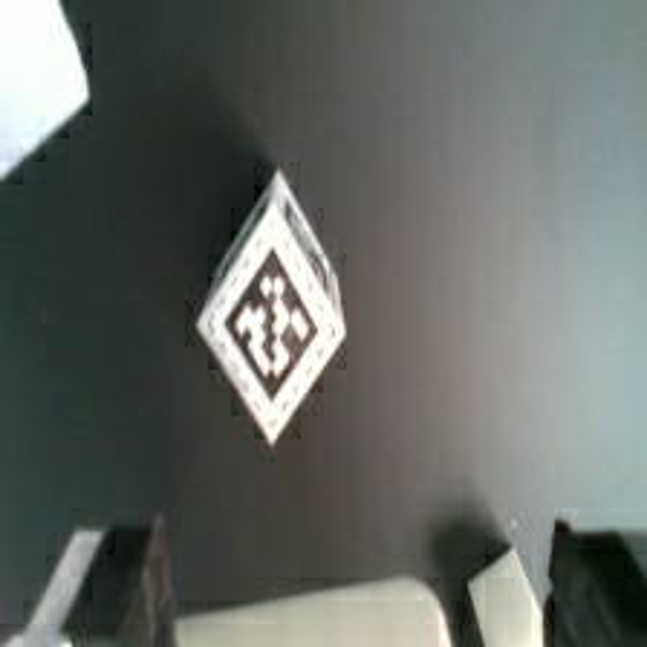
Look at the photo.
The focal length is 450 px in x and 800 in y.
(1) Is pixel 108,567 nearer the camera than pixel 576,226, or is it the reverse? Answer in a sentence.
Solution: Between pixel 108,567 and pixel 576,226, the one more in the foreground is pixel 108,567.
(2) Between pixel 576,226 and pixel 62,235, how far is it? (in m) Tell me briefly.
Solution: Straight-line distance, pixel 62,235 to pixel 576,226: 0.178 m.
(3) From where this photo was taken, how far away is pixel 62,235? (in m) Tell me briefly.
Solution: Pixel 62,235 appears at a camera distance of 0.154 m.
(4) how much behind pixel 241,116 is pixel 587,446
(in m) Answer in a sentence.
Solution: Measured from the camera, pixel 587,446 sits behind pixel 241,116 by 0.031 m.
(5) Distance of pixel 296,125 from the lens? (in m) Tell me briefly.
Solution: The z-distance from the camera to pixel 296,125 is 0.152 m.
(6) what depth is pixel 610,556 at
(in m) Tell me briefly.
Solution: In camera coordinates, pixel 610,556 has a depth of 0.075 m.
